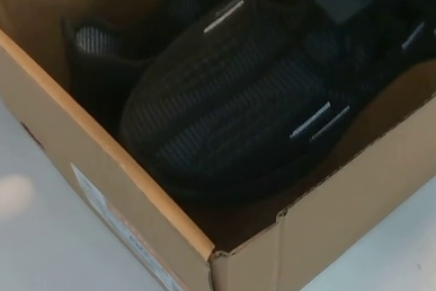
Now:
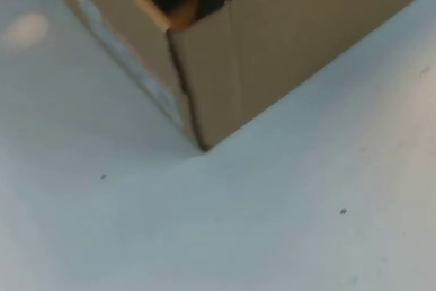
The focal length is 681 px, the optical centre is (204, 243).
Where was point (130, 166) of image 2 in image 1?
out of view
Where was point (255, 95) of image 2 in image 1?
[287, 287]
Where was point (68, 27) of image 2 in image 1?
[57, 194]
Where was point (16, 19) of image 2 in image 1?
out of view
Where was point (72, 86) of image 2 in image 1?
[65, 265]
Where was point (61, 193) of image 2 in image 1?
out of view
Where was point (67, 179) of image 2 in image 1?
out of view
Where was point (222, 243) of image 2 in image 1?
out of view
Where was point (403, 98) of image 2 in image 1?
out of view
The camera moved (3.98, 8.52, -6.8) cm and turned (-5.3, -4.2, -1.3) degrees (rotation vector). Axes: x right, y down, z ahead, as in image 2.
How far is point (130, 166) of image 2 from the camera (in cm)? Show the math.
Same point in image 1: out of view, so can't triangulate
Depth: about 46.0 cm
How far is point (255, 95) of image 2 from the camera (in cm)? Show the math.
Same point in image 1: (287, 287)
Lens distortion: small
With the camera's turn undone = (287, 287) rotated by (5.3, 4.2, 1.3) degrees = (338, 227)
Shift in y = 227 - 95 = 132 px
Pixels from centre = 227 - 243 = -16 px
Depth = (focal length * move down - pixels from centre * move ahead) / shift = (681 * 8.52 - (-16) * (-6.8)) / 132 = (5802.12 - 108.8) / 132 = 5693.32 / 132 = 43.1 cm
